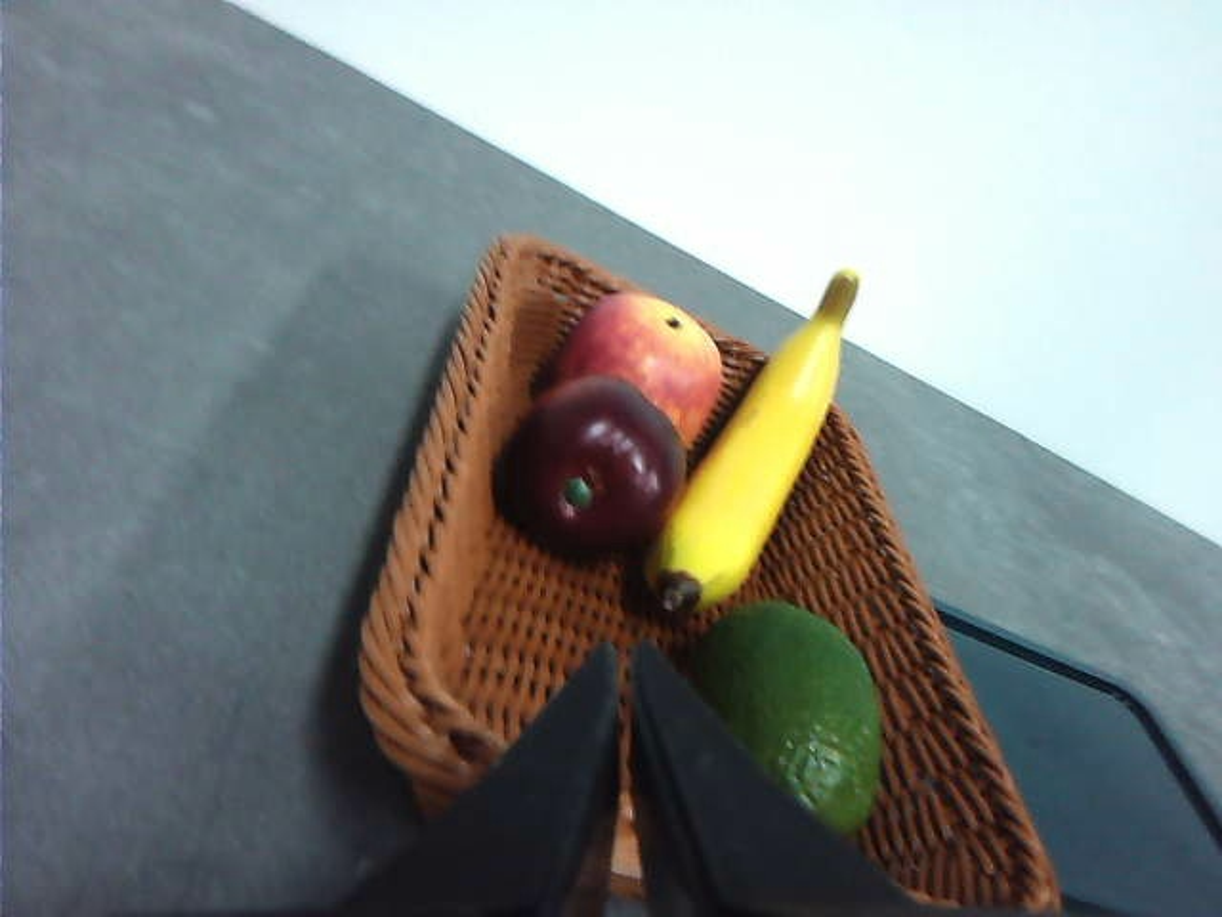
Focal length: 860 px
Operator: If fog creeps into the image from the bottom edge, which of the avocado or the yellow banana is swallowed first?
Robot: the avocado
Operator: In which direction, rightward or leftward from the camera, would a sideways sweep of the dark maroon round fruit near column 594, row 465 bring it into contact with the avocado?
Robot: rightward
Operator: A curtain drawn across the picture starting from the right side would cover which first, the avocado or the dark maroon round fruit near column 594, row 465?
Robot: the avocado
